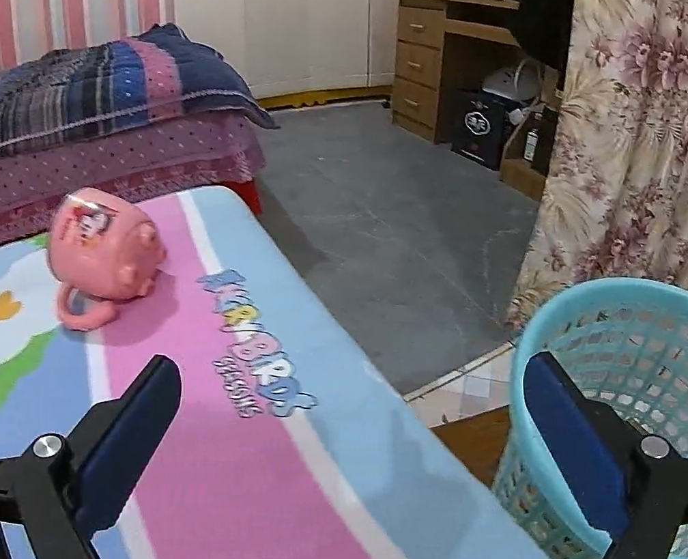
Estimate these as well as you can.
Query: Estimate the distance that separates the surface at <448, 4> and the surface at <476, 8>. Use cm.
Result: Roughly 12.7 centimeters.
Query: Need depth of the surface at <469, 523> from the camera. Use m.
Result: 0.173 meters, roughly.
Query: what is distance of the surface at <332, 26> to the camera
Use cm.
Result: I'd say 221.4 centimeters.
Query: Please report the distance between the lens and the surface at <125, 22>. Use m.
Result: About 2.108 meters.
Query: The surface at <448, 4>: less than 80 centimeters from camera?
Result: No
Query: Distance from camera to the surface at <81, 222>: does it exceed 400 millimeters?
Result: No
